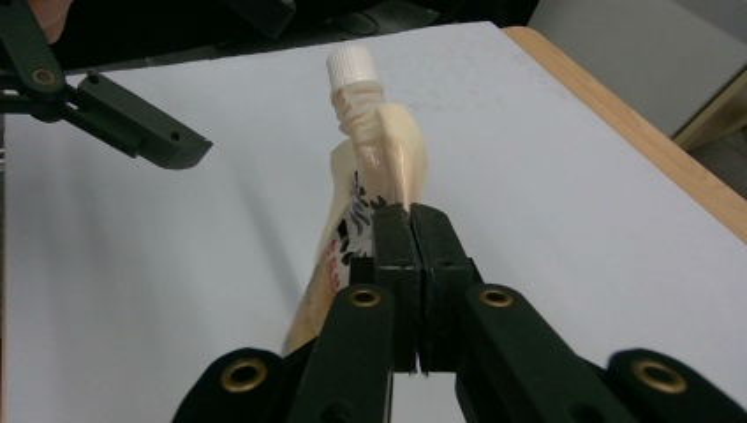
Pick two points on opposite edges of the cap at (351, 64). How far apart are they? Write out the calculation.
Real size ≈ 1.4 cm
Edges: (328, 70), (373, 59)
Size in the image = sqrt((373 - 328)^2 + (70 - 59)^2) = 46 px
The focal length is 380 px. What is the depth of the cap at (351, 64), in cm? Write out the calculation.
Depth = focal length * real size / size in the image = 380 * 1.4 / 46 = 11.6 cm
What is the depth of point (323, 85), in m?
0.368
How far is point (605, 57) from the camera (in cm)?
131.4
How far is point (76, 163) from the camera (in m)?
0.279
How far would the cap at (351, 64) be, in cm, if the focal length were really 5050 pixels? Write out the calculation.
Depth = focal length * real size / size in the image = 5050 * 1.4 / 46 = 153.7 cm
